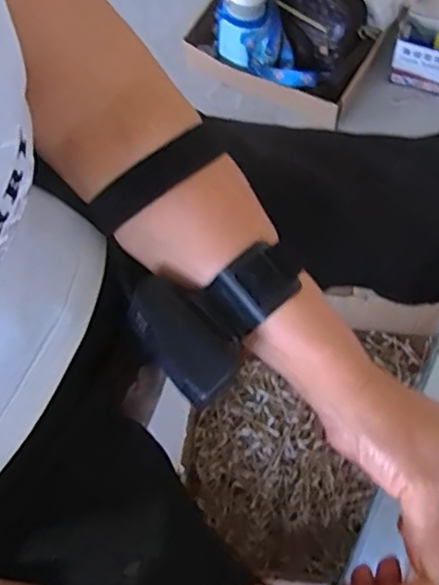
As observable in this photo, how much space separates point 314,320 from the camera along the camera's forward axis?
31.4cm

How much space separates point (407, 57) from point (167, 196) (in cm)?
88.4

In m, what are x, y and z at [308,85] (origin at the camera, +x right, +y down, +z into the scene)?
(0.159, -0.361, 1.005)

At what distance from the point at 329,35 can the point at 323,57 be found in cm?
4.1

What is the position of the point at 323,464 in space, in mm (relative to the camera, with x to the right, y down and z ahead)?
(137, 222, 750)

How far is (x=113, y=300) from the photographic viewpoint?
351mm

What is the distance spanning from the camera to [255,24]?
3.166ft

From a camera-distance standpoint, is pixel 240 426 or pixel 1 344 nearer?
pixel 1 344

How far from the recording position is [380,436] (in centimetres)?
29.9

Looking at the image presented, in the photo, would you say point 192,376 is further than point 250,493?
No

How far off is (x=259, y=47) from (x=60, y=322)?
0.807 m

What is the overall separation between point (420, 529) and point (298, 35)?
0.933 m

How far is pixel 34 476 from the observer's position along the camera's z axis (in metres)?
0.326

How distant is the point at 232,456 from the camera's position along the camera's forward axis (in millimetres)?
761

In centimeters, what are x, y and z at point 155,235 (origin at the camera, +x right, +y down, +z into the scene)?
(-3.4, -3.1, 32.4)

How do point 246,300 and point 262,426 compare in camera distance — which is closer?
point 246,300

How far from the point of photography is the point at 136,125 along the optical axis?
0.296 m

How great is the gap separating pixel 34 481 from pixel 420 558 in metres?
0.209

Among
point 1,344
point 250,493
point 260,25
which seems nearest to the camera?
point 1,344

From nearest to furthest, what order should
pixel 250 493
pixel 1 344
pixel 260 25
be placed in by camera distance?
pixel 1 344 → pixel 250 493 → pixel 260 25

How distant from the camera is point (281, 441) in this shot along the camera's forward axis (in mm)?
757

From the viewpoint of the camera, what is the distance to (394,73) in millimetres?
1067

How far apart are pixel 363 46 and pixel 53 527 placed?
3.121 feet
